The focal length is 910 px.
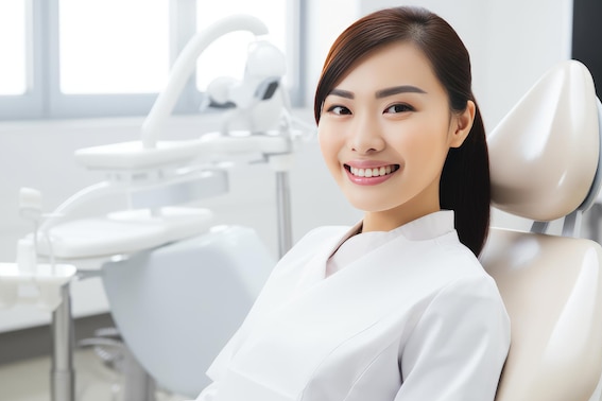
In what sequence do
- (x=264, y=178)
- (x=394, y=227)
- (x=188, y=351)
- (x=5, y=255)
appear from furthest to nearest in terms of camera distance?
(x=264, y=178) → (x=5, y=255) → (x=188, y=351) → (x=394, y=227)

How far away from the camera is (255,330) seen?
118 cm

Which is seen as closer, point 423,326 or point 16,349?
point 423,326

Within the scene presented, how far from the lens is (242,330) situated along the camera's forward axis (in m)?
1.25

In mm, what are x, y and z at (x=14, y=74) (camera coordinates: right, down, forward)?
(-1030, -452, 3273)

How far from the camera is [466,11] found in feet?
13.3

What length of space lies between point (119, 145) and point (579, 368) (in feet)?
3.98

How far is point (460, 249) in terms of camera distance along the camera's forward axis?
109cm

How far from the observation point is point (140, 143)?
6.38 feet

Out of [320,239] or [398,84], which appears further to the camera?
[320,239]

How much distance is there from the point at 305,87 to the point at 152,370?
2.26m

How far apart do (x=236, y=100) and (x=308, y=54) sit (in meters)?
1.97

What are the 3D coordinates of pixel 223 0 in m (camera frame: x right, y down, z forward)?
(-0.32, -0.84, 3.82)

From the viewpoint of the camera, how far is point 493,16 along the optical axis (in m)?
4.07

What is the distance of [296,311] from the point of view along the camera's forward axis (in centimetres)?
111

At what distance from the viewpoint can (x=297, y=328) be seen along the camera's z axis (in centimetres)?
108

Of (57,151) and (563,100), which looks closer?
(563,100)

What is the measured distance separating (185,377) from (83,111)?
1.70 m

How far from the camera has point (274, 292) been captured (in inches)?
50.0

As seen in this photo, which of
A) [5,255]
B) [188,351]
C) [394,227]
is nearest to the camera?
[394,227]

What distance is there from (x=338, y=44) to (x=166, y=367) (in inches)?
43.8

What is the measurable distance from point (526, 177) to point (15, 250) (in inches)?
90.0

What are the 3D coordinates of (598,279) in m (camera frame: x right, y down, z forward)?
(0.33, 0.09, 1.03)
